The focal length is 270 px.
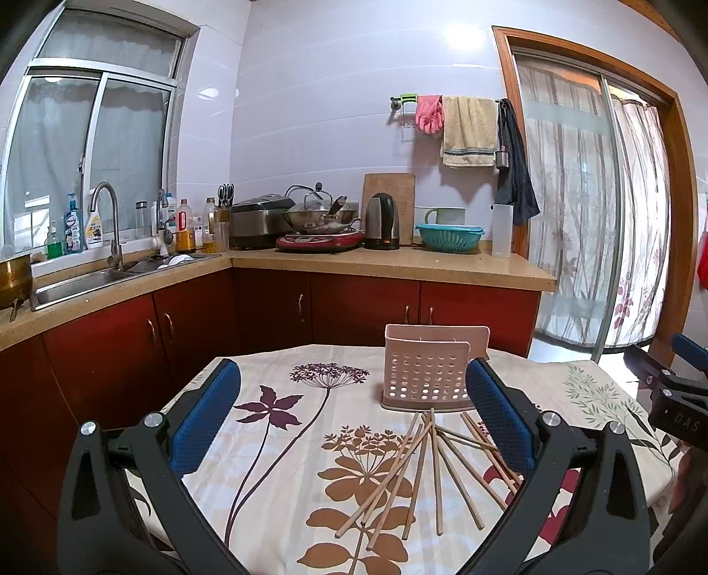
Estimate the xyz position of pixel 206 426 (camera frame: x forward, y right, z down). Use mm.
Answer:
(76, -51, 49)

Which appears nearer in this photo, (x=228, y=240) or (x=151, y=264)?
(x=151, y=264)

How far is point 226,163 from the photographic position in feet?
5.10

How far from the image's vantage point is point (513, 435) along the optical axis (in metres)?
0.07

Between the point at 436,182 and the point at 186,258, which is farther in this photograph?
the point at 436,182

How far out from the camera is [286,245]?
1.03 metres

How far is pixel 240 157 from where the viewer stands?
1.55 meters

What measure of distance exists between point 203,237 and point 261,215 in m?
0.33

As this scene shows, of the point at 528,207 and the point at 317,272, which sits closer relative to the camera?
the point at 317,272

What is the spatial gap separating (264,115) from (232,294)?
1185mm

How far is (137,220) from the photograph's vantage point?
1085mm

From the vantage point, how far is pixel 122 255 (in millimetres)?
912

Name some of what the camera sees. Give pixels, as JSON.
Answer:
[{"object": "wall tiles", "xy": [460, 35]}, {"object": "window", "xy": [92, 146]}]

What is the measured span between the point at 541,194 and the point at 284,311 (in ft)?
4.76

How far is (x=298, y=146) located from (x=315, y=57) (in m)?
0.62

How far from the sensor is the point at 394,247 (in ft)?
3.64

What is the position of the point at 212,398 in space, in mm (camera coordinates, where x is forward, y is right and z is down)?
(82, -50, 40)

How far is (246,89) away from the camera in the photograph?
1.42 metres
